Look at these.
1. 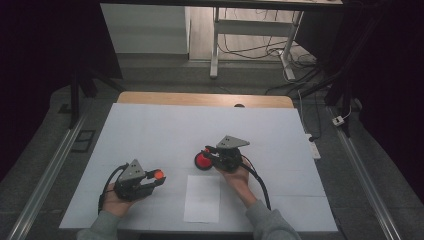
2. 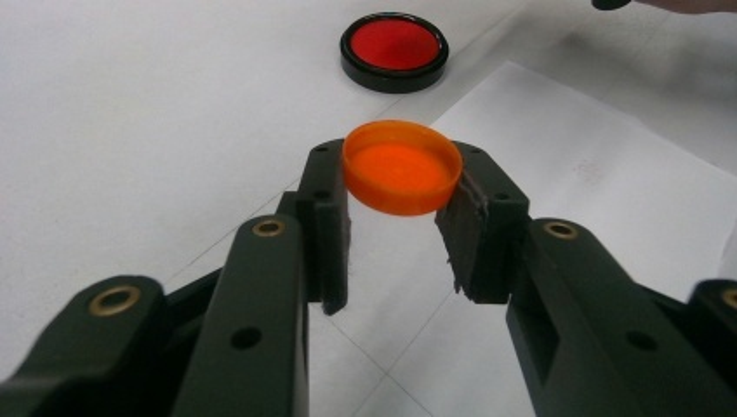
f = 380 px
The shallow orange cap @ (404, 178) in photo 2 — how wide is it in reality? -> 3.2 cm
